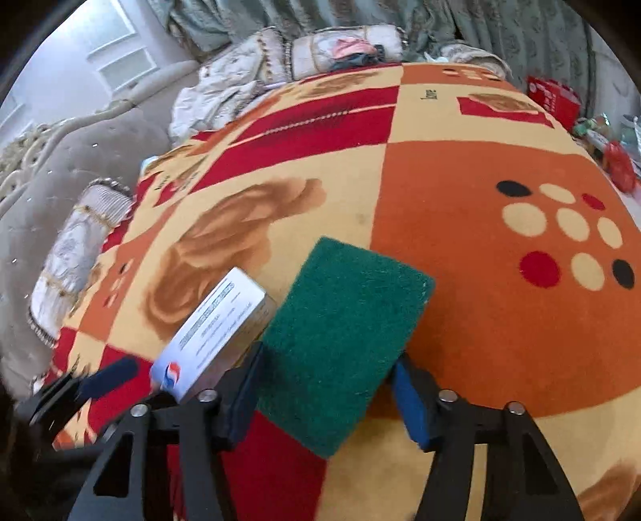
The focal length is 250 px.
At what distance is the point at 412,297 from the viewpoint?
0.111 m

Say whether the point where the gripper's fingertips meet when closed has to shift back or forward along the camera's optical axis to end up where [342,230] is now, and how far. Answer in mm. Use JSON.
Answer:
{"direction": "forward", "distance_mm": 53}

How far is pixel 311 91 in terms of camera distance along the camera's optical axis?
45.7 centimetres

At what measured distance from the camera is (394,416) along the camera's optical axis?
109mm

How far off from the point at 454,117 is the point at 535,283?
24.9 cm

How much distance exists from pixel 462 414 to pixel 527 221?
15.6cm

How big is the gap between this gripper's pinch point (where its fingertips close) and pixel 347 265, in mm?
49

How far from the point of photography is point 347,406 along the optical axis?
0.095 m

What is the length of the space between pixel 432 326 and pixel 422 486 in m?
0.087

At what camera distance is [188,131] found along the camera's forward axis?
34.92 inches

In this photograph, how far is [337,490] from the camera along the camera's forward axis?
0.312 ft

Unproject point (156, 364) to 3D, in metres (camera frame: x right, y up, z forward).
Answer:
(-0.126, -0.061, 0.152)

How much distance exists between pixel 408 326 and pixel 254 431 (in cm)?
10.7

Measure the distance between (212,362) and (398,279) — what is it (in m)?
0.120

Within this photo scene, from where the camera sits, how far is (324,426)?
9.3cm

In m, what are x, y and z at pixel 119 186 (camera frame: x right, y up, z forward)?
(-0.831, 0.402, 0.701)

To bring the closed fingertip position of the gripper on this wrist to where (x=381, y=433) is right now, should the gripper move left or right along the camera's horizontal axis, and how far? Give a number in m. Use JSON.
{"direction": "right", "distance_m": 0.029}

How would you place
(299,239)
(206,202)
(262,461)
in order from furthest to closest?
(206,202), (299,239), (262,461)

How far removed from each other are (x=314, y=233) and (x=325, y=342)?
103mm

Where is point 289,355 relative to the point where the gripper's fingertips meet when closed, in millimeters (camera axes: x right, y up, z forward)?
(-17, 3, -15)

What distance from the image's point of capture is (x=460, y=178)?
174 millimetres

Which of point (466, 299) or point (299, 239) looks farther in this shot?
point (299, 239)

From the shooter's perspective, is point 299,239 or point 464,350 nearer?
point 464,350

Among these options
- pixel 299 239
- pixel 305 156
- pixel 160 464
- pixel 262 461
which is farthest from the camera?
pixel 305 156

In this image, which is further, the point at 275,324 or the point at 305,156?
the point at 305,156

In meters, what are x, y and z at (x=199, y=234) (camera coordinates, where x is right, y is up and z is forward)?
(-0.138, 0.057, 0.251)

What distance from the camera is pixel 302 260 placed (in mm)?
180
